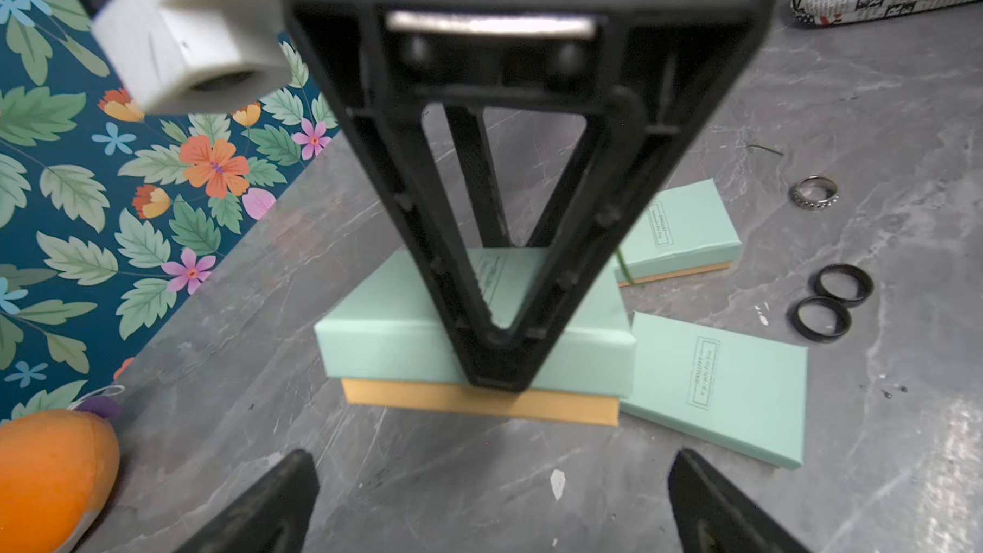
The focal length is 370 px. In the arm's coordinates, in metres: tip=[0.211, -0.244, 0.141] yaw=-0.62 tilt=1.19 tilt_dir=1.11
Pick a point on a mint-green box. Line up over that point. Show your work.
Mint-green box: pixel (720, 384)
Going straight down, the gripper lands at: (595, 525)
Error right in the image ≈ 0.075 m
Error up in the image ≈ 0.047 m
Image right, in the arm's axes = (cos(yaw), sin(yaw)) = (cos(-0.62), sin(-0.62)) = (0.814, -0.581)
Image up, in the arm's axes = (-sin(yaw), cos(yaw)) = (0.581, 0.814)
Move = error right * image right + error up * image up = 0.075 * (0.814, -0.581) + 0.047 * (0.581, 0.814) = (0.088, -0.005) m
New position = tip + move = (0.211, -0.244) + (0.088, -0.005) = (0.299, -0.249) m
Length of the move = sqrt(0.088^2 + (-0.005)^2) = 0.088 m
Already lined up (within 0.02 m)? 0.088 >= 0.02, so no
